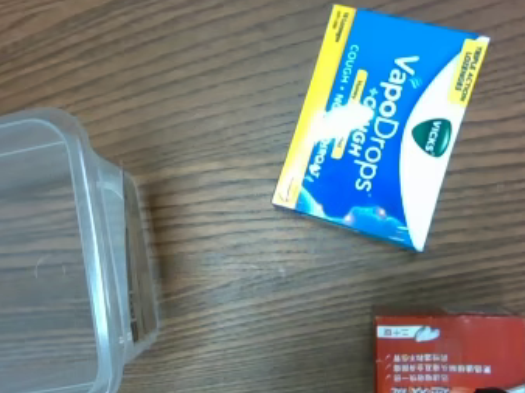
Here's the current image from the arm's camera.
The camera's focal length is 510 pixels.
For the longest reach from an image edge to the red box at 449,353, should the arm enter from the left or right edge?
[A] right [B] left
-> B
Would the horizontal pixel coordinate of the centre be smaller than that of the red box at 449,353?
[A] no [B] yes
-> B
